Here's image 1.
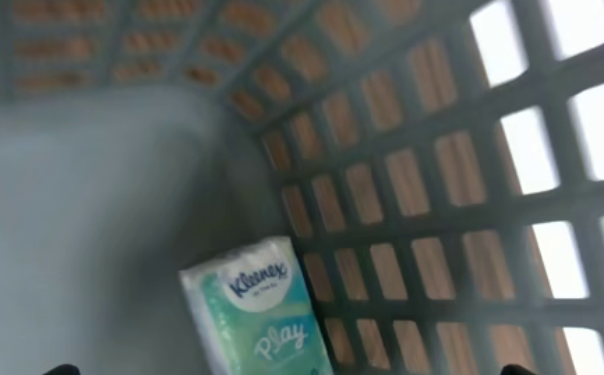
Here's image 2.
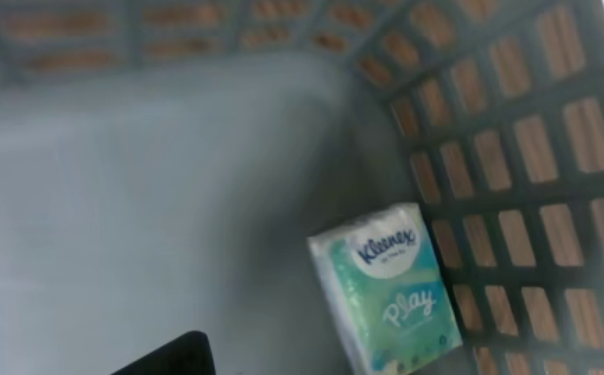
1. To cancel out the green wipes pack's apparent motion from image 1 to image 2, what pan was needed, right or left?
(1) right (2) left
(1) right
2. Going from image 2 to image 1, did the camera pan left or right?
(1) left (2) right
(2) right
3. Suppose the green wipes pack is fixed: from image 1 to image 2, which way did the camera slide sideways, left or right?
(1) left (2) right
(1) left
